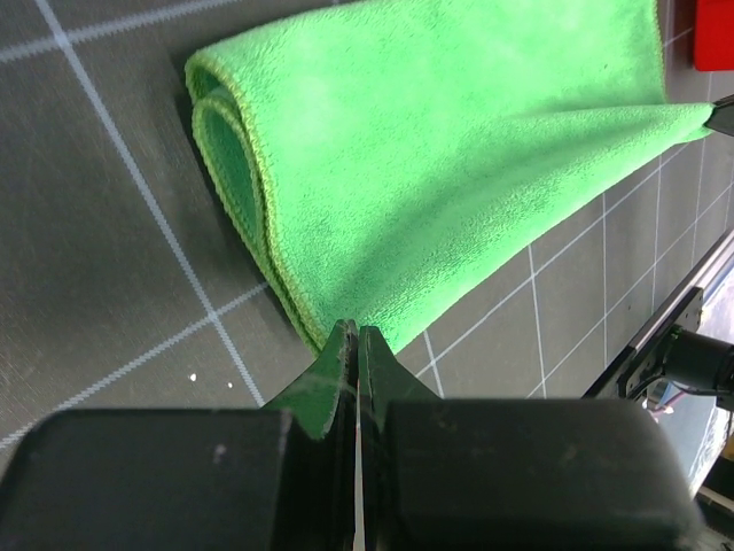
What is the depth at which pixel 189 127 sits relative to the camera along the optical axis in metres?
0.167

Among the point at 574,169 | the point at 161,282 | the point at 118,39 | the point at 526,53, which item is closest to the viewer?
the point at 118,39

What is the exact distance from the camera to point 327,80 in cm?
17.3

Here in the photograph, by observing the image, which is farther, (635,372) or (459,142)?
(635,372)

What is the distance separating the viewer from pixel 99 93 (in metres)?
0.147

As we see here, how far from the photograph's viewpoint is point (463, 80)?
216 mm

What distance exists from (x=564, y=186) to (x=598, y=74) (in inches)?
4.49

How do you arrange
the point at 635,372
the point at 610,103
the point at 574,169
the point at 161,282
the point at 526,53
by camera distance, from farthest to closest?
the point at 635,372 → the point at 610,103 → the point at 526,53 → the point at 574,169 → the point at 161,282

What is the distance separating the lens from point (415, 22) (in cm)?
19.4

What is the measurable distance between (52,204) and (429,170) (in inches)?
5.85

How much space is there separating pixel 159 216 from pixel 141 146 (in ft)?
0.084

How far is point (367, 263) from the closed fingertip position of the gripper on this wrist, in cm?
3.9

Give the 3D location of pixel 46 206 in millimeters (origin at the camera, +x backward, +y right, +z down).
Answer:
(-146, -105, -24)

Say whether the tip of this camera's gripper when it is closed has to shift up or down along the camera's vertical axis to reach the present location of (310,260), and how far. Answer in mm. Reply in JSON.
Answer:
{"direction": "up", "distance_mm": 25}

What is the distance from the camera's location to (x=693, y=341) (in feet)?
1.668

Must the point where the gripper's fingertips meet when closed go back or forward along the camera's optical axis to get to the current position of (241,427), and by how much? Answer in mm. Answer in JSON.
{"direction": "back", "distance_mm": 117}

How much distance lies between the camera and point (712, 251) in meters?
0.593

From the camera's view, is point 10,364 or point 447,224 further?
point 447,224

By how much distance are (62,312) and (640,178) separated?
448 millimetres

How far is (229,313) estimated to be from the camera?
0.639 ft

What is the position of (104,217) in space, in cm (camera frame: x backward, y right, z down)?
(-15.7, -9.3, -2.1)

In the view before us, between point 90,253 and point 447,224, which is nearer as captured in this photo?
point 90,253

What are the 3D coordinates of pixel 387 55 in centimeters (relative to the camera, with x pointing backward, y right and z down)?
(-18.8, 0.8, -9.3)

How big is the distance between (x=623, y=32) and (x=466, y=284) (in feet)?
0.719

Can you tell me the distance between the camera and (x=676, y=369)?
0.511m

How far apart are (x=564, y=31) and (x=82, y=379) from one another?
294mm

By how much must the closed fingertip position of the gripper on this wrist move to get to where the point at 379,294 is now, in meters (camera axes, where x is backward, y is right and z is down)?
(-0.018, 0.007, -0.012)
